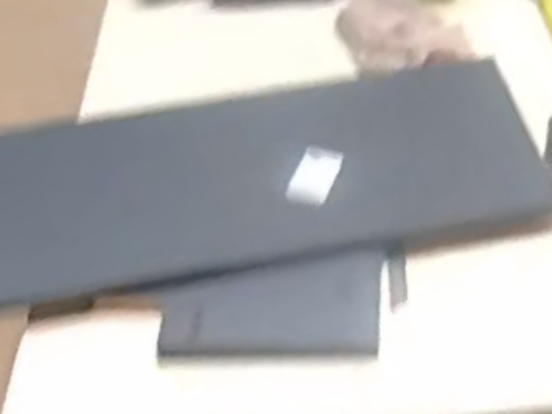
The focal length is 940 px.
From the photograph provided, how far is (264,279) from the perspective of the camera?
0.927 m

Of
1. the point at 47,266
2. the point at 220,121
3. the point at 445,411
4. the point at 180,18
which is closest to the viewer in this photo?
the point at 445,411

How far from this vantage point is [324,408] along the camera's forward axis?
84.2 cm

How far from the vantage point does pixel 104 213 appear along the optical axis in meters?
1.003

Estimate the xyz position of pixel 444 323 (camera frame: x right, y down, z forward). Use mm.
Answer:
(155, 108, 878)

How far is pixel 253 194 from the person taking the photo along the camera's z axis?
3.240 feet

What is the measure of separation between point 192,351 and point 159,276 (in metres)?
0.091

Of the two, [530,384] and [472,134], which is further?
[472,134]

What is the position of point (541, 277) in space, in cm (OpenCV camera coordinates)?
(25.3, 6.9, 89.3)

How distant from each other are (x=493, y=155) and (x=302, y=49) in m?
0.336

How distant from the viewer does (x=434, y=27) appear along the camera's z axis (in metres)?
1.191

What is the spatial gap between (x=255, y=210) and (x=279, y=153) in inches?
3.21

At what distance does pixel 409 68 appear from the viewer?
3.502 ft

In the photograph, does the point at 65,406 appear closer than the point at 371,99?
Yes

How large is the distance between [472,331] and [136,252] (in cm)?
33.5

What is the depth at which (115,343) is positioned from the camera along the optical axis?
894 millimetres

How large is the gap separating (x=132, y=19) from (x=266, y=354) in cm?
58.7

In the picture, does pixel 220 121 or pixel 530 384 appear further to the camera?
pixel 220 121

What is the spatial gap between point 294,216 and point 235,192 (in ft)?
0.253

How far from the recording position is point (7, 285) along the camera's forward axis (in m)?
0.942

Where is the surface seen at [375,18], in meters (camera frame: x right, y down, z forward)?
(0.127, -0.246, 1.213)

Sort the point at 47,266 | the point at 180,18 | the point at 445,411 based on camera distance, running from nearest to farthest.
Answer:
the point at 445,411 < the point at 47,266 < the point at 180,18

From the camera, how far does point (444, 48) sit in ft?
3.805
